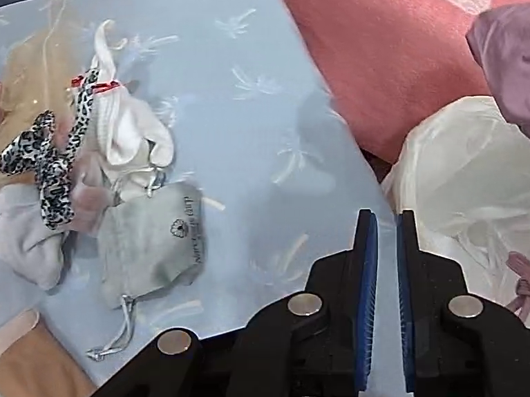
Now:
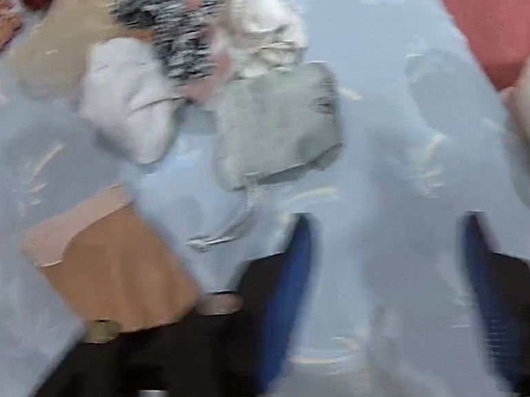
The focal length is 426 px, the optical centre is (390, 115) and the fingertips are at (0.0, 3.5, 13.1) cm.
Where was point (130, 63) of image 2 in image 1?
[20, 207]
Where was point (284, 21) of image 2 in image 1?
[147, 143]
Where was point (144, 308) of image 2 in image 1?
out of view
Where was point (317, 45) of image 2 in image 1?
[188, 155]
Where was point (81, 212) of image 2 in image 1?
[7, 332]
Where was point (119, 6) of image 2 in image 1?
[2, 159]
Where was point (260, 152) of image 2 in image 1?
[131, 276]
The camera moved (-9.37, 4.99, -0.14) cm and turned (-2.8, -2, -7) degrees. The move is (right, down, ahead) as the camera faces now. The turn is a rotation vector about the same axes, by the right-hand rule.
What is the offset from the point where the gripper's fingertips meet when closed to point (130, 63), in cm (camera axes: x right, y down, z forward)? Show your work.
Match in image 1: (20, 207)
Lens distortion: too large to triangulate
Depth ≈ 20.4 cm
Right of the camera ≈ -14.4 cm
Down from the camera ≈ -2.9 cm
Offset = (right, down, depth) − fingertips = (-14.4, -2.9, 20.4) − (0.0, 3.5, 13.1) = (-14.4, -6.4, 7.3) cm
Is that point where the fingertips would close? no
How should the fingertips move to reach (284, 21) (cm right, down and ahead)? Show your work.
Match in image 1: (147, 143)
Lens distortion: too large to triangulate
Depth ≈ 27.7 cm
Right of the camera ≈ -7.2 cm
Down from the camera ≈ -6.3 cm
Offset = (right, down, depth) − fingertips = (-7.2, -6.3, 27.7) − (0.0, 3.5, 13.1) = (-7.2, -9.8, 14.6) cm
Is that point where the fingertips would close? no
